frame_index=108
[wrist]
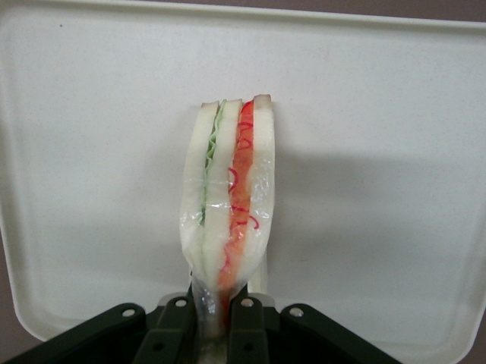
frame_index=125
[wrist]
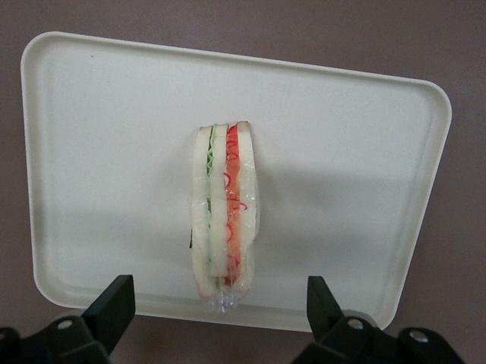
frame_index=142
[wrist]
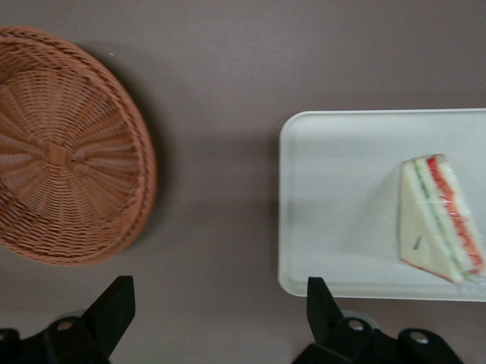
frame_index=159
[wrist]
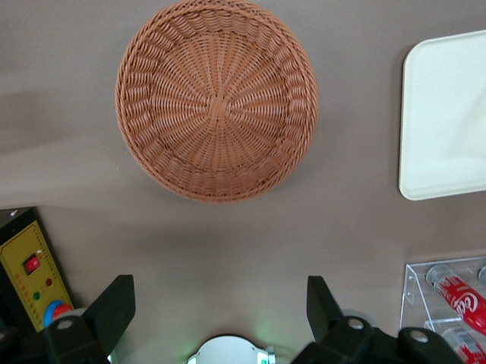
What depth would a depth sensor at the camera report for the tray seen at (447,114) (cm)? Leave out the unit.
48.4
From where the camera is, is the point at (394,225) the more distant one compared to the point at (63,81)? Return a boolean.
true
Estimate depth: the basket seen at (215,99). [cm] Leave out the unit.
45.9
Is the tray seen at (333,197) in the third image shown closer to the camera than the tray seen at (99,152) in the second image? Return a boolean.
false
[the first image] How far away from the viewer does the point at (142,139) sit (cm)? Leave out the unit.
21.3
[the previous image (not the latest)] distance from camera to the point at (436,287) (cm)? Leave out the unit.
41.7
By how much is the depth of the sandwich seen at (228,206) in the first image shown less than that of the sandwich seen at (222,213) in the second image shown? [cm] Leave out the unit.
7.1
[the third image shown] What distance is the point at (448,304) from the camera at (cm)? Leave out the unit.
42.6
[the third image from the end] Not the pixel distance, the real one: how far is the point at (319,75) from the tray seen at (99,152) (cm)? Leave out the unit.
21.4
